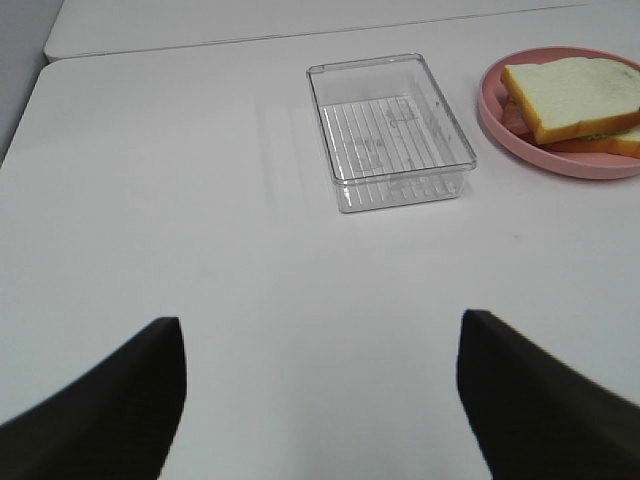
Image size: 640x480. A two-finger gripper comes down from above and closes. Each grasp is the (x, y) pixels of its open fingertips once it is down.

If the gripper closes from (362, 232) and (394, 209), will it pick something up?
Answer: No

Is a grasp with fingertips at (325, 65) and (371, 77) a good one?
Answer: No

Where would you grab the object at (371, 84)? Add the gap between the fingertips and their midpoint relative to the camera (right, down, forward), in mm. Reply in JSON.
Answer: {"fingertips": [[291, 104], [339, 118]], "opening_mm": 61, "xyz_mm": [-4, -120, 556]}

